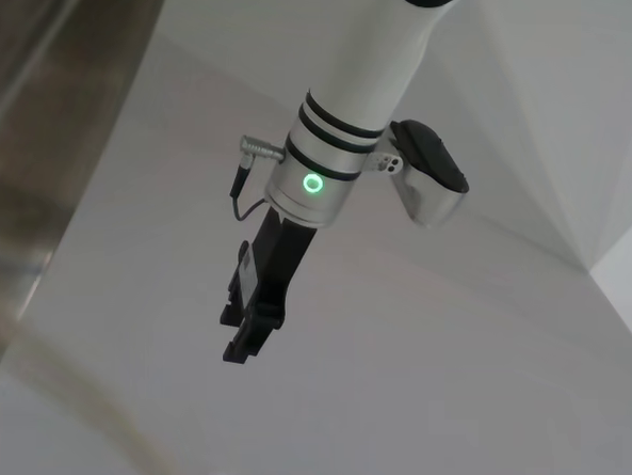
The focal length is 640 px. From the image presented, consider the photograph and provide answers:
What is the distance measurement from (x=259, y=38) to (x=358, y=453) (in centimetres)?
76.6

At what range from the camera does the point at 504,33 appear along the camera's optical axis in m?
1.225

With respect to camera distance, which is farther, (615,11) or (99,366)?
(615,11)

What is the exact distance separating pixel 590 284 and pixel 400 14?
1221mm

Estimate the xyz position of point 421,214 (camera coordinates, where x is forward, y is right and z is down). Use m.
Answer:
(0.490, 0.080, -0.018)

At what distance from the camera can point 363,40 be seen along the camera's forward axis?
0.416m

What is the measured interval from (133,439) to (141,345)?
0.113 metres

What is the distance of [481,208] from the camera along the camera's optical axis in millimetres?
1445

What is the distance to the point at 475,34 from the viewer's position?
1.226 metres

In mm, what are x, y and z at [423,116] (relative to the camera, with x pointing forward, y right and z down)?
(1319, 219, -245)

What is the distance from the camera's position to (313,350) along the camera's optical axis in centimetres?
79.9

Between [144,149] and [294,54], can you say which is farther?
[294,54]

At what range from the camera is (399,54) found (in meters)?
0.417

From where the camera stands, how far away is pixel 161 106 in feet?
3.537

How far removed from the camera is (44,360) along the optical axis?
1.976ft

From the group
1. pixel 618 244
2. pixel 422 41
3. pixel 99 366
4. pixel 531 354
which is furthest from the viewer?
pixel 618 244

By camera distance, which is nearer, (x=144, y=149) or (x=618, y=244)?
(x=144, y=149)

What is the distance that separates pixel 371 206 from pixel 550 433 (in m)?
0.497

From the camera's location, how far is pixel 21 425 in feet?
1.782

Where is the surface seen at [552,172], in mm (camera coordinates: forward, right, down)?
(1398, 508, -139)

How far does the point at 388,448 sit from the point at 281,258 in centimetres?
34.0

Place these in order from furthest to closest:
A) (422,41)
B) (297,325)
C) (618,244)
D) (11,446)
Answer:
(618,244) > (297,325) > (11,446) > (422,41)

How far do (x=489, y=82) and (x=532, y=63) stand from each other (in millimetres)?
84
